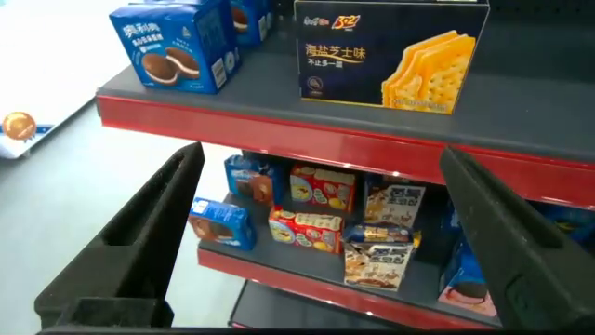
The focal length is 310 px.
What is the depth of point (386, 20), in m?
0.25
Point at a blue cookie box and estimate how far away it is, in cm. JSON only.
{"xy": [189, 26], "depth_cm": 30.1}
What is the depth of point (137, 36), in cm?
32.6
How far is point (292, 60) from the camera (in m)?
0.39
